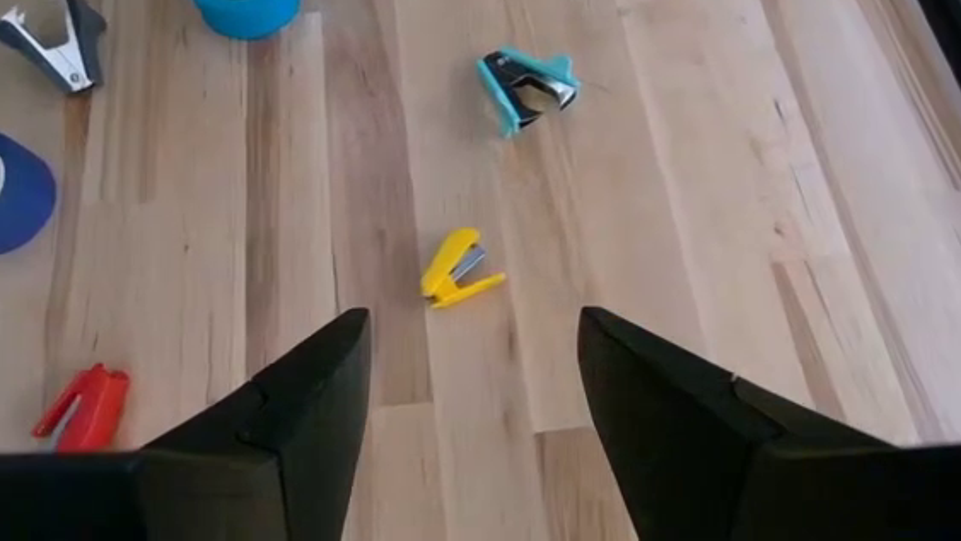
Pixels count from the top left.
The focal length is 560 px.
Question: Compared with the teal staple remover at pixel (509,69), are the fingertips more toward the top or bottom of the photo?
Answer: bottom

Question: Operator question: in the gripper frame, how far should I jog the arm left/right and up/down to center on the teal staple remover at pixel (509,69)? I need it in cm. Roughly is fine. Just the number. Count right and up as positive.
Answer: 3, 3

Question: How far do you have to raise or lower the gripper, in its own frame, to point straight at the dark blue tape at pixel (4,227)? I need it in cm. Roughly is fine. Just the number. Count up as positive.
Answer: -4

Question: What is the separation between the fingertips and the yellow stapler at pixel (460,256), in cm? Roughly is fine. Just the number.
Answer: 16

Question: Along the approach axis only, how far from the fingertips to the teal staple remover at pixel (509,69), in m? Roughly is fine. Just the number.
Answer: 0.22

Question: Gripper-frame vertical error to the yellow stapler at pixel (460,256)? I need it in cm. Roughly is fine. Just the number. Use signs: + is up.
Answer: -5

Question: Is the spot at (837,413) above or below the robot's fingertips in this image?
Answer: below

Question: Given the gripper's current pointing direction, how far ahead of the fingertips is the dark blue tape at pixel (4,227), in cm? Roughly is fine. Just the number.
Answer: 16

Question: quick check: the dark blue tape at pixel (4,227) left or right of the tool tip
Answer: left

